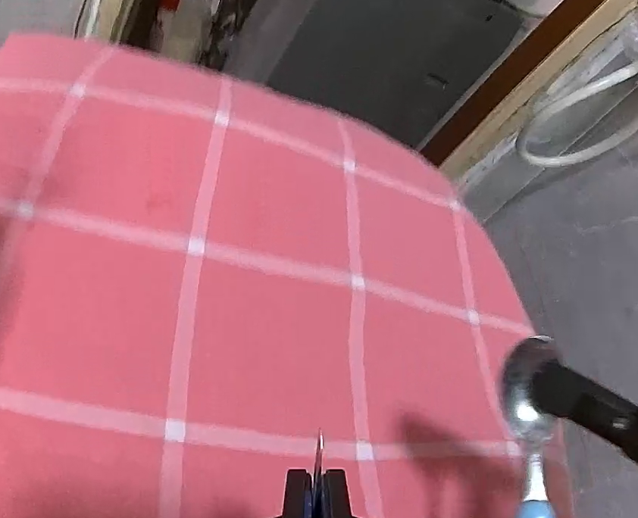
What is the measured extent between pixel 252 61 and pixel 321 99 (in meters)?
0.253

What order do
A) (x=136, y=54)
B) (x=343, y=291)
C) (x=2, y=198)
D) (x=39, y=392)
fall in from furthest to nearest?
(x=136, y=54) → (x=343, y=291) → (x=2, y=198) → (x=39, y=392)

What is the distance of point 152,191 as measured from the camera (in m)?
0.261

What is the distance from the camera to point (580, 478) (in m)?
0.608

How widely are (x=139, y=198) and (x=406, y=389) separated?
0.628 feet

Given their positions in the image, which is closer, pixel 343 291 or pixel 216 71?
pixel 343 291

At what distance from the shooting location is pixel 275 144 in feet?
1.063

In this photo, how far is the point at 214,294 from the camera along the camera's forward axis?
244 millimetres

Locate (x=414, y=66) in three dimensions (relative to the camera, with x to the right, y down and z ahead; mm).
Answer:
(236, -499, 1102)

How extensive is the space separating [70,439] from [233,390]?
0.082 meters

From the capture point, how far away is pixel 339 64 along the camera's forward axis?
1074 millimetres

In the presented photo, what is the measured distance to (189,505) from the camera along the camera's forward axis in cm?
17.1

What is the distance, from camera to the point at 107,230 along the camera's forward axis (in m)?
0.235

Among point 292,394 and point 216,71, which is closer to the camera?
point 292,394

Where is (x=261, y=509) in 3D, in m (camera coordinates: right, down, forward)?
(-0.026, 0.110, 0.185)

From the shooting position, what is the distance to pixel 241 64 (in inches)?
51.80

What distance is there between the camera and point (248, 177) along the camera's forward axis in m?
0.297

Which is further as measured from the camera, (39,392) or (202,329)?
(202,329)

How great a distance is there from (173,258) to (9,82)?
189 mm

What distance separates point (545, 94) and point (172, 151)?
0.722m

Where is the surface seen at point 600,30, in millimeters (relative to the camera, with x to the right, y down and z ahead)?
(478, -432, 642)

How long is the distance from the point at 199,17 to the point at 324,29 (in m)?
0.622

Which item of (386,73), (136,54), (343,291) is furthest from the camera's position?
(386,73)
